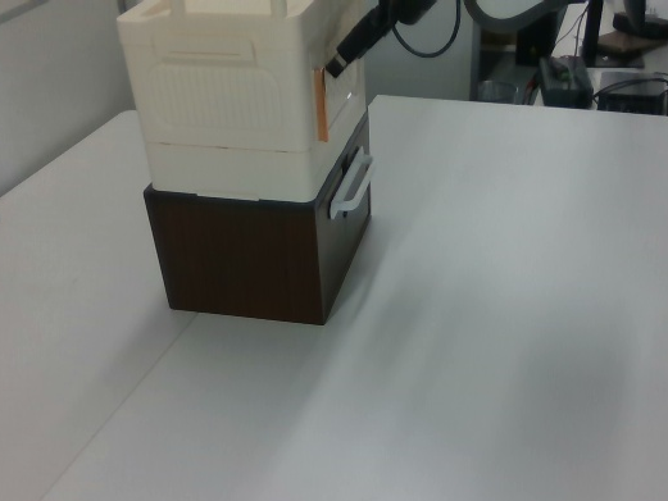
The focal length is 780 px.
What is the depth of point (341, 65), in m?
1.062
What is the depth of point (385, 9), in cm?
100.6
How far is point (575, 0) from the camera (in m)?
0.839
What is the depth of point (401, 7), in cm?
99.8
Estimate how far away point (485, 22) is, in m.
0.884
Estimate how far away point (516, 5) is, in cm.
85.1
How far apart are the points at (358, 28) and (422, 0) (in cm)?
8.8
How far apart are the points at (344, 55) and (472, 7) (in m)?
0.204
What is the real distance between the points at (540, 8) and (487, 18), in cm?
5.7
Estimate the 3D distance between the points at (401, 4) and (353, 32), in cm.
7.0
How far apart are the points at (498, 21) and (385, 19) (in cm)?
19.3
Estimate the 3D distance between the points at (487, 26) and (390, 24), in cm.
20.8
